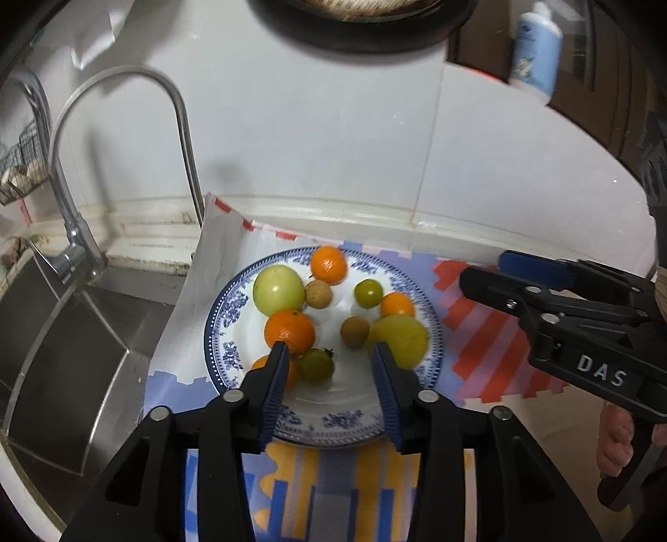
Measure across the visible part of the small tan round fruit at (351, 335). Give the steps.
True span ≈ 2.8 cm
Edge pixels: (346, 346), (361, 317)
Span in the image = √((361 - 346)² + (346 - 317)²) = 33 px
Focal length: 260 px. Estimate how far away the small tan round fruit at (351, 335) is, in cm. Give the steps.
Depth = focal length · true span / span in the image = 260 · 2.8 / 33 = 22.1 cm
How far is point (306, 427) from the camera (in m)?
0.163
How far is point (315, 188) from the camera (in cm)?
29.2
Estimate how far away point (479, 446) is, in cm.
6.3
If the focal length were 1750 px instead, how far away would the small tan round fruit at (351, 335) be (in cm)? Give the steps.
Depth = focal length · true span / span in the image = 1750 · 2.8 / 33 = 148.5 cm
